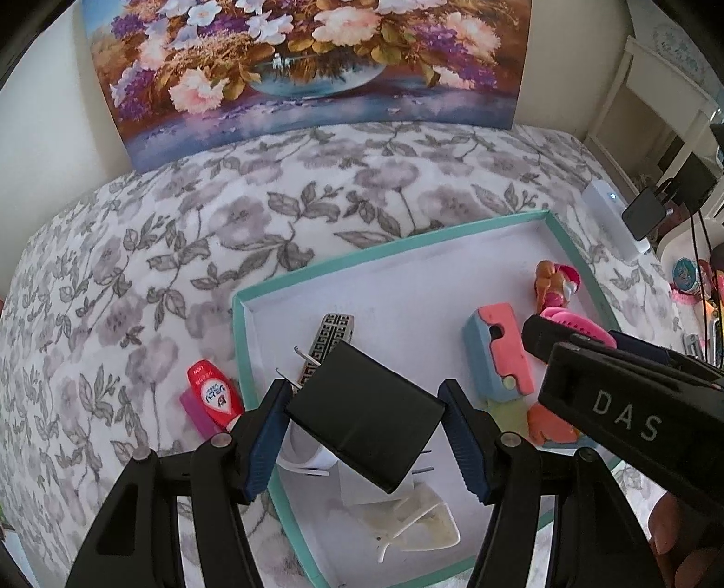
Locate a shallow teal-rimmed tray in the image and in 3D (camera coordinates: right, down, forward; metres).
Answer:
[403,245], at (0.031, -0.037, 0.215)

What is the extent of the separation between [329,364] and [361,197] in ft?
0.679

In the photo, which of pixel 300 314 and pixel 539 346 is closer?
pixel 539 346

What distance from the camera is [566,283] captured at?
0.183 metres

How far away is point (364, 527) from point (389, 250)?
203 millimetres

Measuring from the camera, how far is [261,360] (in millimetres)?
199

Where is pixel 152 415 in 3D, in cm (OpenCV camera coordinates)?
(-18.0, 10.0, 17.8)

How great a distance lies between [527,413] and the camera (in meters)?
0.163

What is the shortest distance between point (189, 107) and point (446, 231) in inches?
14.72

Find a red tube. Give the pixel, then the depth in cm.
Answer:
(213, 394), 17.1 cm

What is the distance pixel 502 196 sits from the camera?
277mm

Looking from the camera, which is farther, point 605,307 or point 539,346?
point 605,307

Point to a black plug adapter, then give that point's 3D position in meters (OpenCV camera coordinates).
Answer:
[365, 415], at (0.001, 0.045, 0.098)

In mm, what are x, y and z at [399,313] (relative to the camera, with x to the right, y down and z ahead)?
(28, 15, 214)

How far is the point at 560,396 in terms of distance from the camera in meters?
0.064

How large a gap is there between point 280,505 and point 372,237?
0.220m

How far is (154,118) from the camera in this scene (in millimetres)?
269

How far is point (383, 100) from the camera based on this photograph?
0.318 meters

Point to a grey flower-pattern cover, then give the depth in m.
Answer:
[130,251], 0.258 m

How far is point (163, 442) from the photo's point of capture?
0.554 feet

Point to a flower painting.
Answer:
(306, 61)

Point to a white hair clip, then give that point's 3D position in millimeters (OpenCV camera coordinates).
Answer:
(415, 522), at (29, 120, 113)

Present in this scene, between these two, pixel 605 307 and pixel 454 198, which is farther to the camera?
pixel 454 198
